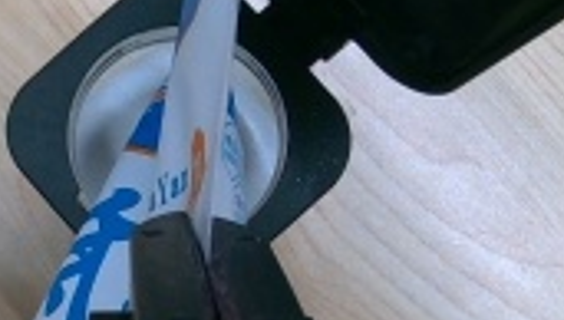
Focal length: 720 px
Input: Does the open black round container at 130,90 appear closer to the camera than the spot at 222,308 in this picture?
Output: no
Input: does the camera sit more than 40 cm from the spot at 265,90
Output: no
